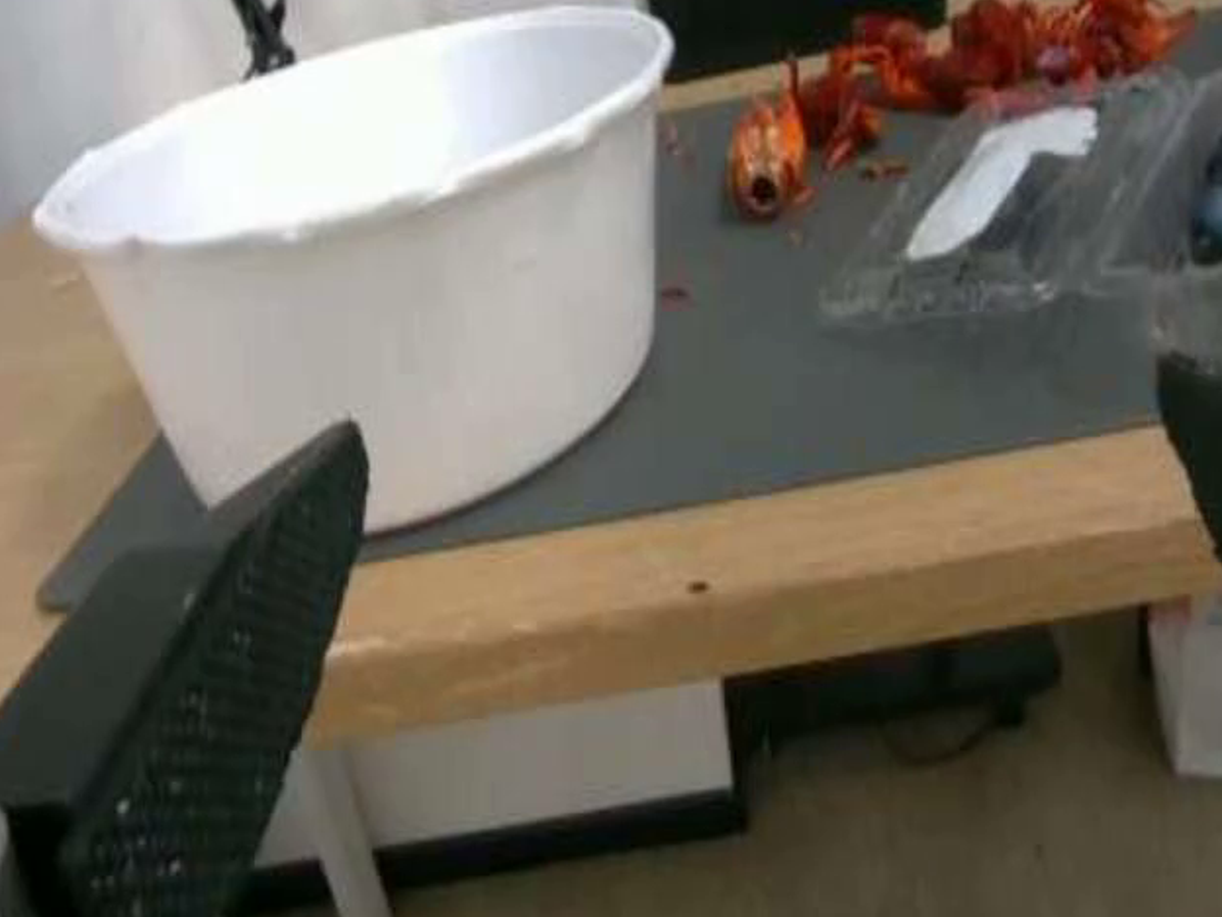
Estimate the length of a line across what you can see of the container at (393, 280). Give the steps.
Physical span ≈ 17.5 cm
Opposite edges: (134, 369), (653, 191)
Apparent span = √((653 - 134)² + (369 - 191)²) = 549 px
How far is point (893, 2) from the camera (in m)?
0.713
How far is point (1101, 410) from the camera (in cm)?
30.4
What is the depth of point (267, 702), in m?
0.092
